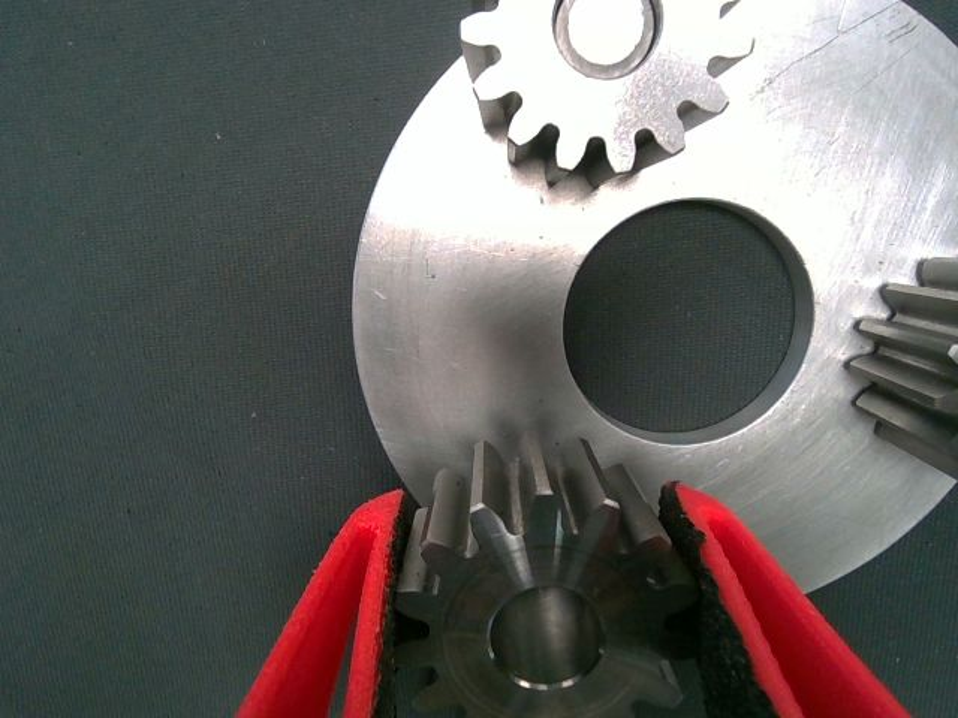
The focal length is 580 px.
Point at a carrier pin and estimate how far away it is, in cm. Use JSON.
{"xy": [606, 29], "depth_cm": 8.2}
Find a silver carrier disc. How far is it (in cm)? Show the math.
Location: (448, 361)
Opposite edges: (355, 294), (879, 294)
Size in the image = 879 - 355 = 524 px
True size ≈ 10.5 cm
Depth = focal length * true size / size in the image = 580 * 10.5 / 524 = 11.6 cm
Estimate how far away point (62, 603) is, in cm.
14.2
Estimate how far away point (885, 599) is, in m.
0.137
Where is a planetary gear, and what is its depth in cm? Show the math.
Location: (542, 597)
Opposite edges: (400, 578), (690, 578)
Size in the image = 690 - 400 = 290 px
True size ≈ 4.0 cm
Depth = focal length * true size / size in the image = 580 * 4.0 / 290 = 8.0 cm
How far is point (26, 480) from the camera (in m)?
0.135
